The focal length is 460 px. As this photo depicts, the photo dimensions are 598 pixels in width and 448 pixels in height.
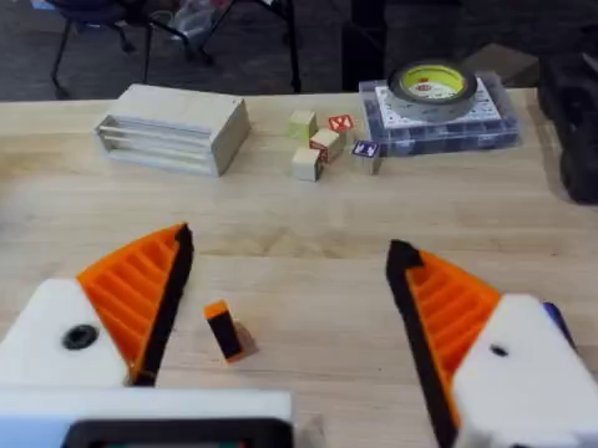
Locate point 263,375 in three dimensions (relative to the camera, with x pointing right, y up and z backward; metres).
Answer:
(-0.033, -0.141, -0.426)

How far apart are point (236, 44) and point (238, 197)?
231.2 cm

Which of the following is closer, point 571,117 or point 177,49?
point 571,117

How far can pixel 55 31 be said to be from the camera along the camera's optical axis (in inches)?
116.28

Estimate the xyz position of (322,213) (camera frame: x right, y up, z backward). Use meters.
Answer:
(0.027, 0.013, -0.549)

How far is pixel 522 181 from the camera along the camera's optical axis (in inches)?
22.04

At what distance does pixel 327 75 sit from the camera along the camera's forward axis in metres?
2.354

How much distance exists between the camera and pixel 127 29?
284.5 centimetres

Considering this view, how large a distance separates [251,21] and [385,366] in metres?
2.766

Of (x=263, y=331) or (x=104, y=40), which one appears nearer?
(x=263, y=331)

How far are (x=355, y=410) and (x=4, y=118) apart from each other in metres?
0.717

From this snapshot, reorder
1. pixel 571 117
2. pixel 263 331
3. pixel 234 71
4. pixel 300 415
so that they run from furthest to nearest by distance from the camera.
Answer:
pixel 234 71 > pixel 571 117 > pixel 263 331 > pixel 300 415

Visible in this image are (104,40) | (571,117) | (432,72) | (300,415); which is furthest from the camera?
(104,40)

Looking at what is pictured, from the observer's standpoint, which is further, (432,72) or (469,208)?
(432,72)

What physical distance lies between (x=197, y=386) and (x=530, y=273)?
13.80 inches

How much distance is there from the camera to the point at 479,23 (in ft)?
8.279

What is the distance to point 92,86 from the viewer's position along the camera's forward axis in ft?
8.081

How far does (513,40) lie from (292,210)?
234.2 cm

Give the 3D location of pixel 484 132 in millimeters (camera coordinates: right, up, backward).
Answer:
(231, 115, -577)

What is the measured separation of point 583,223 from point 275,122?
16.17 inches

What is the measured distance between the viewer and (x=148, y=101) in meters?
0.640

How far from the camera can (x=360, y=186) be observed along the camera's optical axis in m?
0.574

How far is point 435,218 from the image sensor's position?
0.532 meters
